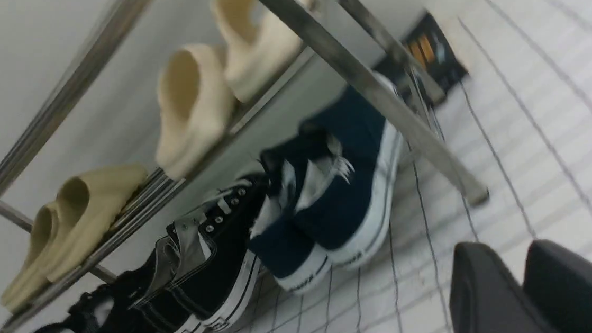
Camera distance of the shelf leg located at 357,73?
410 millimetres
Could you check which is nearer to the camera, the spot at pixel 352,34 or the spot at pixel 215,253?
The spot at pixel 215,253
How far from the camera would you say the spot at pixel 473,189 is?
449 millimetres
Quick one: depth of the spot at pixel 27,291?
724 millimetres
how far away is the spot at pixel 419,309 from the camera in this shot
427 millimetres
